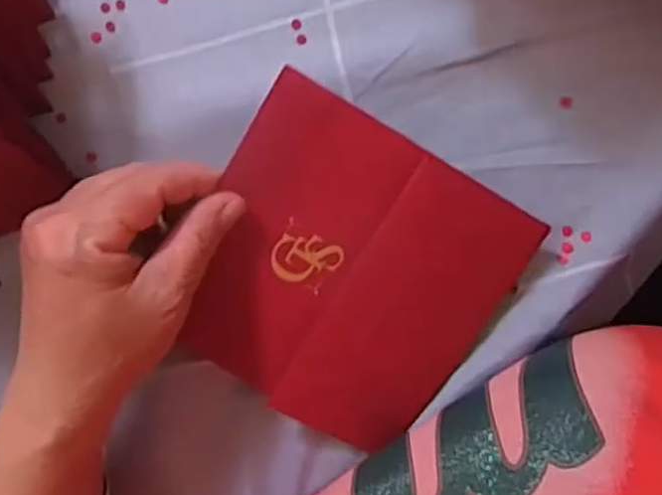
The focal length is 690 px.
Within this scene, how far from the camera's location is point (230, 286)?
0.318m

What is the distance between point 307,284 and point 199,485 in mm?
124

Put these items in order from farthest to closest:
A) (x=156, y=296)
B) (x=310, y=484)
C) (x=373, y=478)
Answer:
(x=310, y=484)
(x=373, y=478)
(x=156, y=296)

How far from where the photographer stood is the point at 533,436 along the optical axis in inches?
11.02

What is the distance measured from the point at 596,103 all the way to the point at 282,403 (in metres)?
0.202

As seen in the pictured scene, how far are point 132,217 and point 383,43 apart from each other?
0.476 feet

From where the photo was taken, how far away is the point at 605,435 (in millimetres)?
260

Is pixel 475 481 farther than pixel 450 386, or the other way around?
pixel 450 386

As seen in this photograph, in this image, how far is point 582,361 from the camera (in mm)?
286

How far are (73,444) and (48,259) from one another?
0.265ft

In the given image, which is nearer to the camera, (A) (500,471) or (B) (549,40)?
(A) (500,471)

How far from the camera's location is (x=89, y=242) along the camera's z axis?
258mm

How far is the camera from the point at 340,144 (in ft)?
0.958

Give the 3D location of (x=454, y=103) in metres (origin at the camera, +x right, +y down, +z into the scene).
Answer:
(0.059, -0.069, 0.328)

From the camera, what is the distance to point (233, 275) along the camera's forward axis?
1.038 feet

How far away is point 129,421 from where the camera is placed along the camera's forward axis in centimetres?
35.6

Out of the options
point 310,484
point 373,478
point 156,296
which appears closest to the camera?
point 156,296

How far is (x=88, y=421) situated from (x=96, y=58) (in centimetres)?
17.8

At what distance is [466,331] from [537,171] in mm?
83

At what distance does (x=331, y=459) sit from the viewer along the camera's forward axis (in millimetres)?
342

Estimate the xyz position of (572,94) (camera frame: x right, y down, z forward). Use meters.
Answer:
(0.112, -0.071, 0.320)

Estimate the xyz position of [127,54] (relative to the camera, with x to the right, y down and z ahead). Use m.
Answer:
(-0.101, -0.096, 0.342)

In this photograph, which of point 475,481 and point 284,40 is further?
point 284,40
